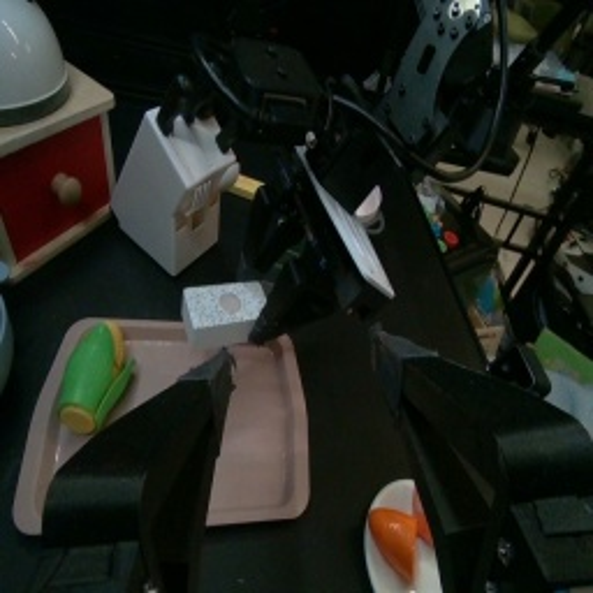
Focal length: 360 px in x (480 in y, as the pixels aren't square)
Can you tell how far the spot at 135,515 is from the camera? 6.9 cm
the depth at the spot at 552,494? 7.2 cm
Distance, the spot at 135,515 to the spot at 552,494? 8.2 cm
